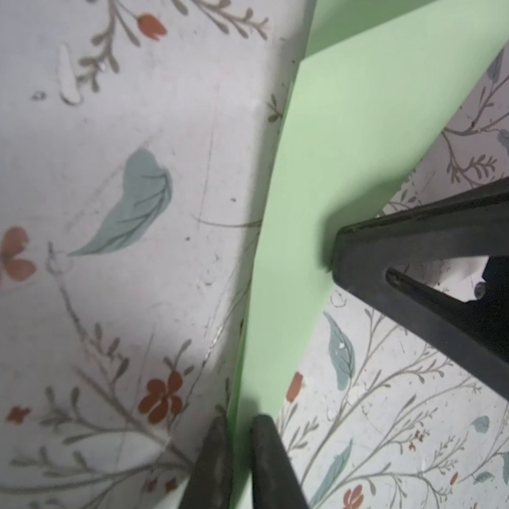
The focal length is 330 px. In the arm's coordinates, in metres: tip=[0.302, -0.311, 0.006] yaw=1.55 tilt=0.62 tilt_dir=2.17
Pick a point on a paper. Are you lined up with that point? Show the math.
Paper: at (390, 95)
Spot straight below the gripper: (230, 424)
Gap right in the image ≈ 0.060 m
Gap up in the image ≈ 0.097 m
Image right, in the arm's axes = (cos(yaw), sin(yaw)) = (cos(1.55), sin(1.55)) = (0.021, 1.000)
Image up, in the arm's axes = (-sin(yaw), cos(yaw)) = (-1.000, 0.021)
Move = gap right × image right + gap up × image up = 0.060 × (0.021, 1.000) + 0.097 × (-1.000, 0.021) = (-0.096, 0.062) m
Target = tip + move = (0.302, -0.311) + (-0.096, 0.062) = (0.206, -0.249) m
Distance to move = √((-0.096)² + 0.062²) = 0.114 m
Lined up (within 0.02 m)? 0.114 ≥ 0.02, so no
